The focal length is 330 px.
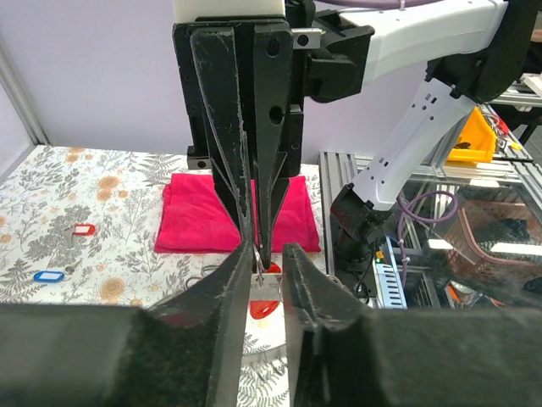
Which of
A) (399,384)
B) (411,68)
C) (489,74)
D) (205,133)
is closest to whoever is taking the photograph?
(399,384)

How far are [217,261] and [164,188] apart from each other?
225mm

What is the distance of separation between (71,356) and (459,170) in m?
0.96

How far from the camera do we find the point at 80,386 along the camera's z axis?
3.0 centimetres

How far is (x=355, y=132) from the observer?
823 millimetres

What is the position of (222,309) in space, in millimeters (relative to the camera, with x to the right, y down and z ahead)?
(-13, 25, 81)

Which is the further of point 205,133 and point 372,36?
point 372,36

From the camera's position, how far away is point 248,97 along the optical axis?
17.4 cm

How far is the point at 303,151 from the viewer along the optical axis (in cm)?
86.3

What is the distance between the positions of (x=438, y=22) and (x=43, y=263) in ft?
2.25

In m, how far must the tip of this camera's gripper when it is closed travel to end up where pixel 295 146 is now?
0.09

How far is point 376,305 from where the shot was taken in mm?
563

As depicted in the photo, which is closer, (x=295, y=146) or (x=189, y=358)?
(x=189, y=358)

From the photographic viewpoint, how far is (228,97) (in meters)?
0.17

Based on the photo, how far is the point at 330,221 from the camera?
2.216 ft

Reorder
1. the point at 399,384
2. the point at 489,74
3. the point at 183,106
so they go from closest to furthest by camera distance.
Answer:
the point at 399,384 < the point at 489,74 < the point at 183,106

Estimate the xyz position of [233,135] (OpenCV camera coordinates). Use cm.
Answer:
(-2.1, -3.8, 17.2)

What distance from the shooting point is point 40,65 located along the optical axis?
2.372 feet

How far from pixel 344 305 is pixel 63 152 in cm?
91.2

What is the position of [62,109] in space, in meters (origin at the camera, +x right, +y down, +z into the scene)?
(-0.517, -0.240, 0.798)

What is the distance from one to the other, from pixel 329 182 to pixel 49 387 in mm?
768

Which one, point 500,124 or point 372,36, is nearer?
point 372,36

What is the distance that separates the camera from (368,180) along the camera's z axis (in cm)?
50.9

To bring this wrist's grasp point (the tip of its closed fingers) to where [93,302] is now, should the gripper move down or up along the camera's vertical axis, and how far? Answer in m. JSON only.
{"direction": "down", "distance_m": 0.136}

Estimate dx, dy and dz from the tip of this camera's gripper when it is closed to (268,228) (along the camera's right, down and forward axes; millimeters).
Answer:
(1, -8, 23)

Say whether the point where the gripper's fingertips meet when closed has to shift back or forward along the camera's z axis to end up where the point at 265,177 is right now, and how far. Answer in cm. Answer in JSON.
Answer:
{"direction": "forward", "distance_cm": 2.4}

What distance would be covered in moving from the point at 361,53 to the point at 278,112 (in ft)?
0.51
